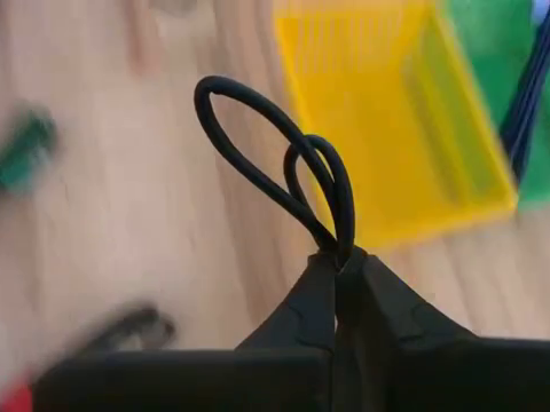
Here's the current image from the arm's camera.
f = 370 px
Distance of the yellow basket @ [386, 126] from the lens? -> roughly 268 millimeters
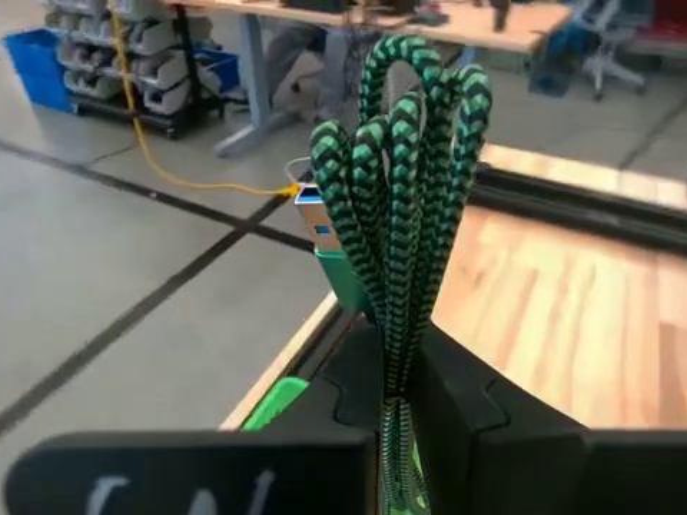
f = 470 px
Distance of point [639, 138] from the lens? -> roughly 2751 millimeters
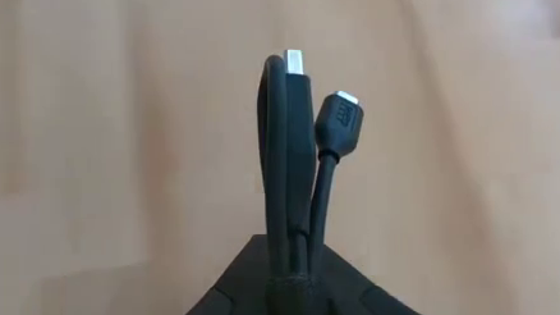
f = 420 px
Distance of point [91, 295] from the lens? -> roughly 144 millimeters
